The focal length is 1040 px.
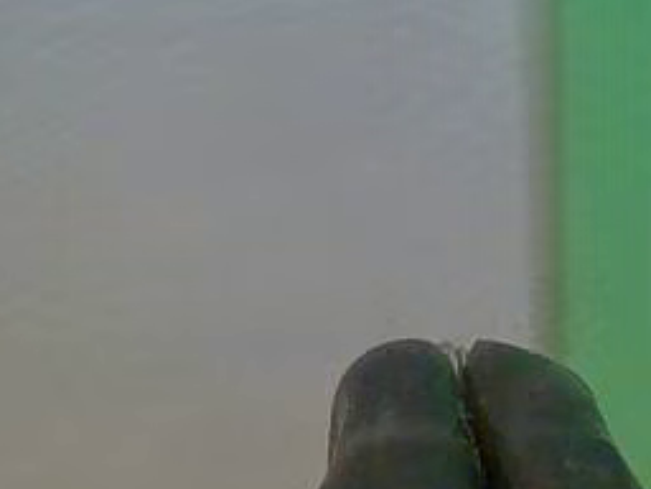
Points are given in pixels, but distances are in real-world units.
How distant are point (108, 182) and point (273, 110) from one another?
3.7 centimetres

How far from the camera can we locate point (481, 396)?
83 mm

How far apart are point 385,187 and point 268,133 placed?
0.092 feet

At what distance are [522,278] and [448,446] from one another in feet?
0.554

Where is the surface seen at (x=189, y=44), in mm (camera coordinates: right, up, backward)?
(-26, 39, -207)

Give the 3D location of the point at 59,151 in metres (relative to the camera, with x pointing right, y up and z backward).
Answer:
(-0.053, 0.018, -0.211)

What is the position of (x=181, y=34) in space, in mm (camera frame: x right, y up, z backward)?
(-28, 41, -207)

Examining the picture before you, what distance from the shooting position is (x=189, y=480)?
0.802ft

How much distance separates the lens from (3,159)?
0.688 feet

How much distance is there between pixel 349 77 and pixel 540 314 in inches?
2.87

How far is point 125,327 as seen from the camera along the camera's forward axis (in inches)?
8.94

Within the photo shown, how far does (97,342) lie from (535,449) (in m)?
0.168

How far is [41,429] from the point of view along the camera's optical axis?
9.17 inches

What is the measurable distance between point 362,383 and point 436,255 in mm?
145

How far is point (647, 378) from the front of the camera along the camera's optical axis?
0.824 feet

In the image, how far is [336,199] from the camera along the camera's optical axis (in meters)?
0.225

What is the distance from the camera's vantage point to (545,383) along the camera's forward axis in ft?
0.278

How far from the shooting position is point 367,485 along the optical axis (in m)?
0.071
